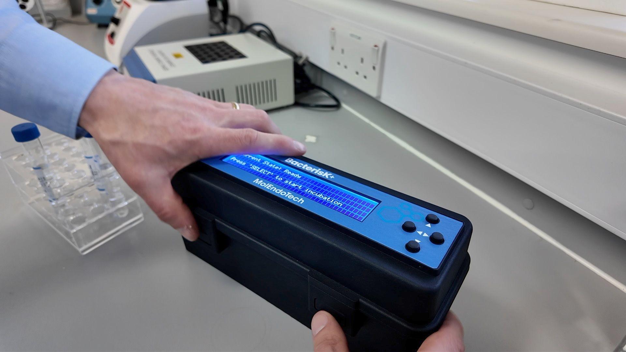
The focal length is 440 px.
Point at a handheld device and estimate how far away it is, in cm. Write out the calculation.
Pixel: (330, 245)
Edge pixels: (172, 182), (455, 295)
Size in pixels = sqrt((455 - 172)^2 + (295 - 182)^2) = 305 px
Real size ≈ 18.9 cm
Depth = focal length * real size / size in pixels = 440 * 18.9 / 305 = 27.3 cm
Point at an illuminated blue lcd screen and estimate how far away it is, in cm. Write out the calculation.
Pixel: (302, 185)
Edge pixels: (223, 158), (370, 212)
Size in pixels = sqrt((370 - 223)^2 + (212 - 158)^2) = 157 px
Real size ≈ 10.5 cm
Depth = focal length * real size / size in pixels = 440 * 10.5 / 157 = 29.4 cm
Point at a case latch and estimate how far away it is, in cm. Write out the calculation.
Pixel: (335, 302)
Edge pixels: (308, 277), (360, 326)
Size in pixels = sqrt((360 - 308)^2 + (326 - 277)^2) = 71 px
Real size ≈ 4.3 cm
Depth = focal length * real size / size in pixels = 440 * 4.3 / 71 = 26.6 cm
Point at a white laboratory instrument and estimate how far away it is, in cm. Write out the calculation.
Pixel: (219, 68)
Edge pixels: (126, 57), (293, 78)
Size in pixels = sqrt((293 - 126)^2 + (78 - 57)^2) = 168 px
Real size ≈ 20.4 cm
Depth = focal length * real size / size in pixels = 440 * 20.4 / 168 = 53.4 cm
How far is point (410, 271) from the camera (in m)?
0.24
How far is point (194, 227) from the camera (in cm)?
32.8
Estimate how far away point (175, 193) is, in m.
0.32
